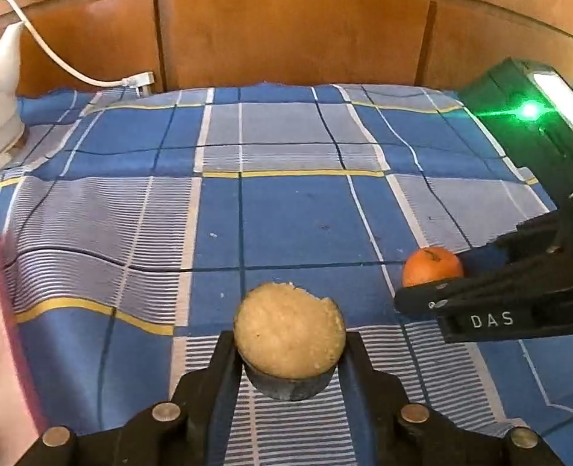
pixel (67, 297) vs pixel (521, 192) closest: Pixel (67, 297).
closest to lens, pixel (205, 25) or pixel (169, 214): Pixel (169, 214).
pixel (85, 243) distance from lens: 9 in.
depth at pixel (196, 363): 7 in.
